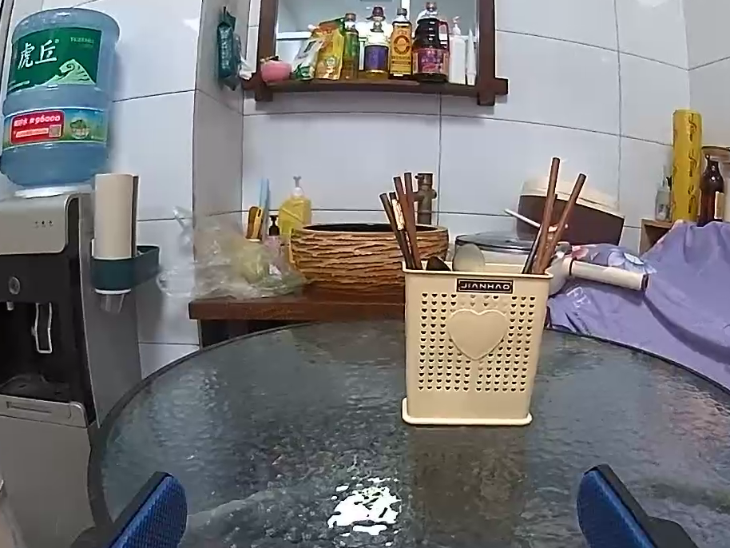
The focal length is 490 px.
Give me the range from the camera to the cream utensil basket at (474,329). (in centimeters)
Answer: Relative to the camera, the cream utensil basket at (474,329) sits at a depth of 46.2cm.
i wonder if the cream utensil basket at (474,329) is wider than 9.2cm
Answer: Yes
